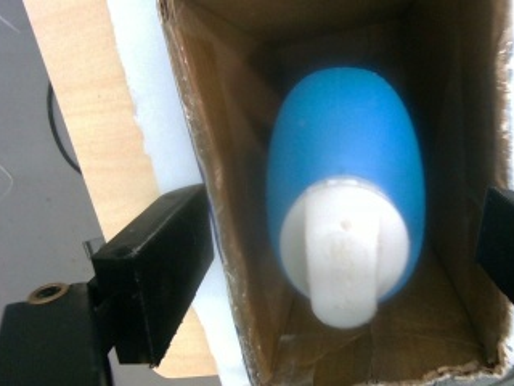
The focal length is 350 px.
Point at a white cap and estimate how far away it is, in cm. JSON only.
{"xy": [344, 240], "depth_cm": 7.9}
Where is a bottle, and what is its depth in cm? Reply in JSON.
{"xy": [346, 188], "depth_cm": 8.6}
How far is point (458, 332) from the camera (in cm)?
14.6
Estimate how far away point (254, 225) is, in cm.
14.9
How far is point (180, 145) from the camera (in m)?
0.298
